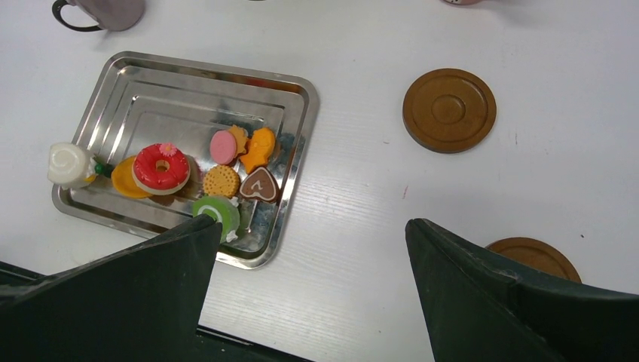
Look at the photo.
Going by the picture, should the pink macaron be shifted right or left to make it less off-centre?
right
To slip past the tray at (x=165, y=99) without contact, should the gripper travel along the left or right part of the frame?
right
Suppose a robot must pull the pink macaron, not push it, so it ends up further off-centre in the image. Which side of the pink macaron should the gripper hold, right or left?
left
